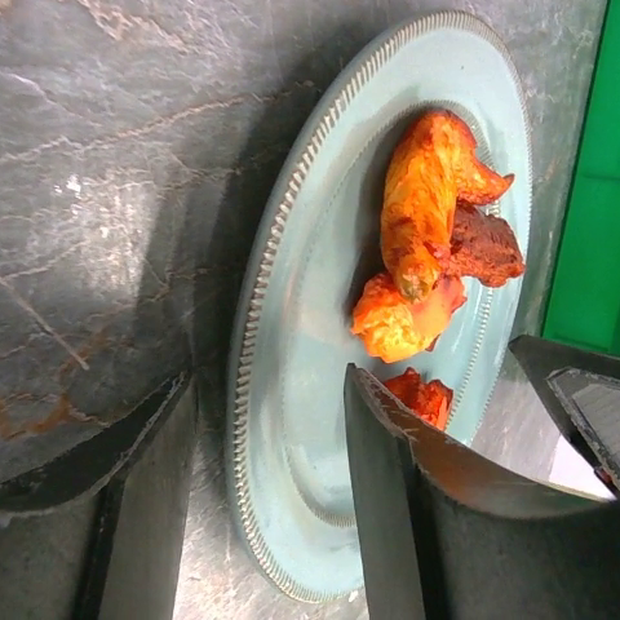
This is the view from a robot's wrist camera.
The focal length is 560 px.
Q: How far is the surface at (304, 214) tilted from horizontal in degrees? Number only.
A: 15
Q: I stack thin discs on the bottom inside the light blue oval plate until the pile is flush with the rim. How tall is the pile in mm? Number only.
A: 15
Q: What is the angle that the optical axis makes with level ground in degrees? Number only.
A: 34
